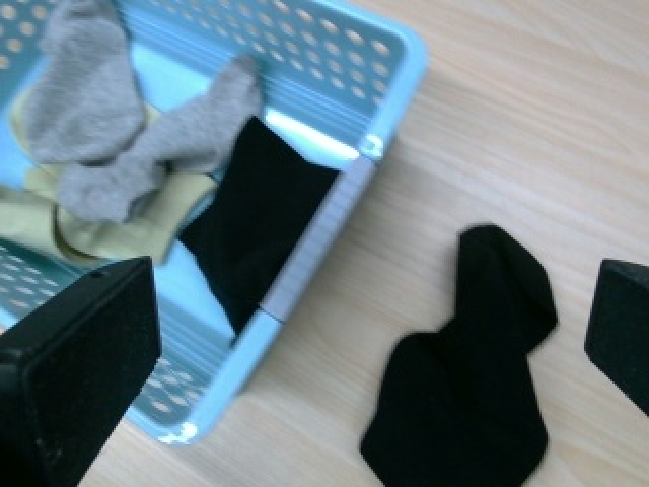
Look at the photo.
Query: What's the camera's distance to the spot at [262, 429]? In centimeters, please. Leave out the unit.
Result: 25.3
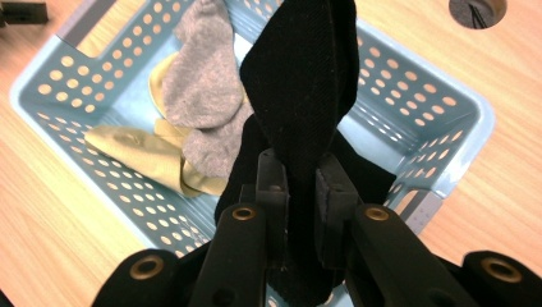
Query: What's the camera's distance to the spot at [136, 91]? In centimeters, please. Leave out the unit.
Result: 29.3
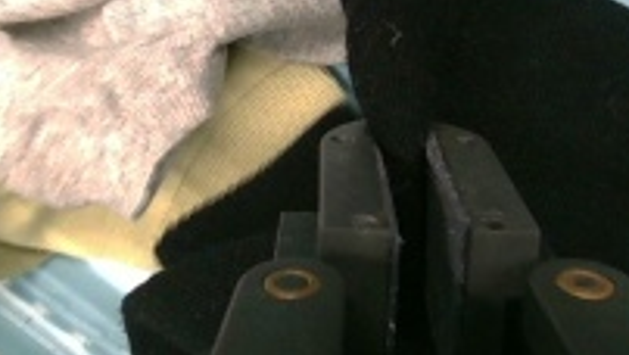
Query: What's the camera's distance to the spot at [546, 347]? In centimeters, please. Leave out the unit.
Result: 6.7
